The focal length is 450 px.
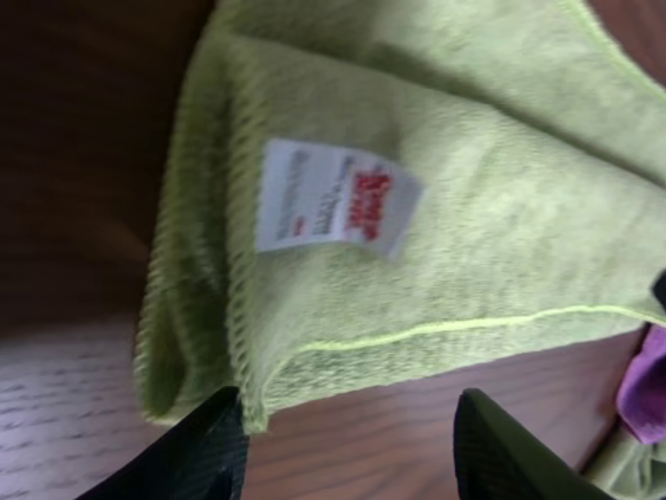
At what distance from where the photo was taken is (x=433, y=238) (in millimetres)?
135

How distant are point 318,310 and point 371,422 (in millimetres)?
76

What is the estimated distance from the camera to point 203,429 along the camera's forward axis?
0.240 ft

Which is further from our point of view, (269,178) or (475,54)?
(475,54)

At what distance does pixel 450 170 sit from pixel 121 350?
9.6 cm

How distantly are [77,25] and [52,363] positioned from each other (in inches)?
2.63

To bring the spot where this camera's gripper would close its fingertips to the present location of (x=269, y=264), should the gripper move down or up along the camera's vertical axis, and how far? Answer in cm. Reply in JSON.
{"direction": "up", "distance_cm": 3.1}

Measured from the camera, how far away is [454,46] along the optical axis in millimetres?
127

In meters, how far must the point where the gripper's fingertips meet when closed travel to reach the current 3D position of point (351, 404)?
0.07

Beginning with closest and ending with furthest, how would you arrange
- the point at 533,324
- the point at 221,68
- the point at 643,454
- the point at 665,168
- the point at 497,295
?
the point at 221,68 < the point at 497,295 < the point at 533,324 < the point at 665,168 < the point at 643,454

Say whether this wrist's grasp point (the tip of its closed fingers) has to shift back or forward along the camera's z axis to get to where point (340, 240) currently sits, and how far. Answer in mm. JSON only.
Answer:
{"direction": "forward", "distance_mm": 18}

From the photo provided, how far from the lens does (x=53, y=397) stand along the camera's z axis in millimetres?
99

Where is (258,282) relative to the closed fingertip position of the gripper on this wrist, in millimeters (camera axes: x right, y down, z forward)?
(-18, -27, 1)

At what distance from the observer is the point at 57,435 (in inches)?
4.03

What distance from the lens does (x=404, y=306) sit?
14.0 cm

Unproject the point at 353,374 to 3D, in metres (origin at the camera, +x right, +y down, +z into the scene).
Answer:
(0.006, 0.039, 0.142)

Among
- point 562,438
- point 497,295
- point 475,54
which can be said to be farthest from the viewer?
point 562,438

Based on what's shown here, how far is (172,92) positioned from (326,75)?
32 mm

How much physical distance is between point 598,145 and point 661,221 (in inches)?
2.30

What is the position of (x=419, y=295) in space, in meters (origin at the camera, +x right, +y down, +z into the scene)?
(0.028, 0.014, 0.142)

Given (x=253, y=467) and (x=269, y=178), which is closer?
(x=269, y=178)

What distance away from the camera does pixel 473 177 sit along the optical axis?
0.439 ft

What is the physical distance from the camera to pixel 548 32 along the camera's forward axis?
0.457 ft

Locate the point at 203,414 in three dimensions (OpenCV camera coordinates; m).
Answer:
(-0.022, 0.029, 0.079)

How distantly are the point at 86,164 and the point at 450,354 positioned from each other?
0.14 m

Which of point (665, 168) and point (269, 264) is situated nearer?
point (269, 264)

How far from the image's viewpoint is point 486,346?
0.18 metres
